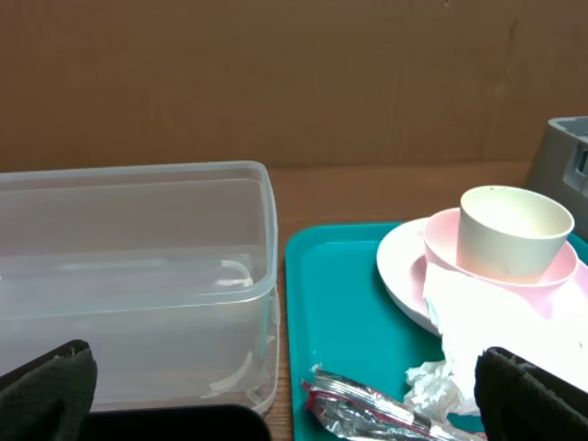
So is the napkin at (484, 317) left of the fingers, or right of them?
Right.

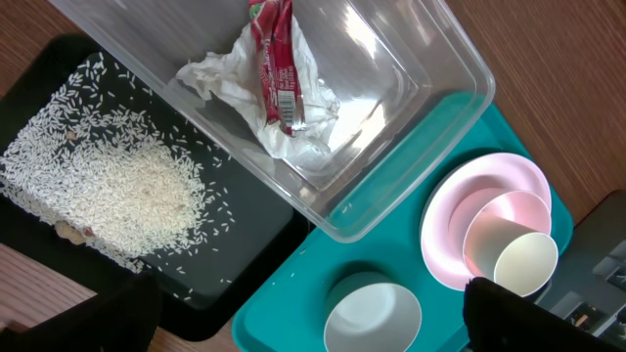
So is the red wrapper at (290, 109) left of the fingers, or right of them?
Left.

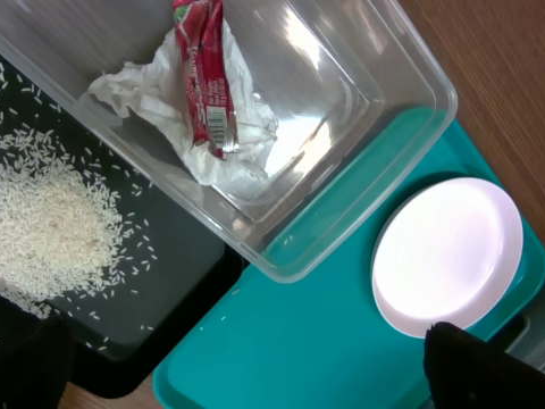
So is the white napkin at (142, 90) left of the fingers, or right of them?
Left.

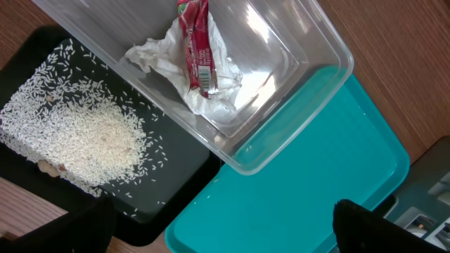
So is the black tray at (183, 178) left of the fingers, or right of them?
Left.

